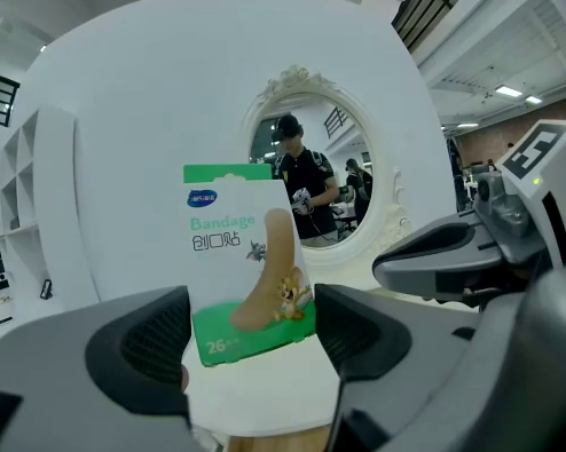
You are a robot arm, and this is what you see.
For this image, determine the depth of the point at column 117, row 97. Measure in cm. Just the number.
49.2
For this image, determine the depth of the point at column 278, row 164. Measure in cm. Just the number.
61.6
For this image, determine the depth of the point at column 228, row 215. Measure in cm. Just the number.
8.7
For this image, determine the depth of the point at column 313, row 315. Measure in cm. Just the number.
9.3
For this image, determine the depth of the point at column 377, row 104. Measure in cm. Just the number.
56.5
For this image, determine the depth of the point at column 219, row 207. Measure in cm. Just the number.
8.5
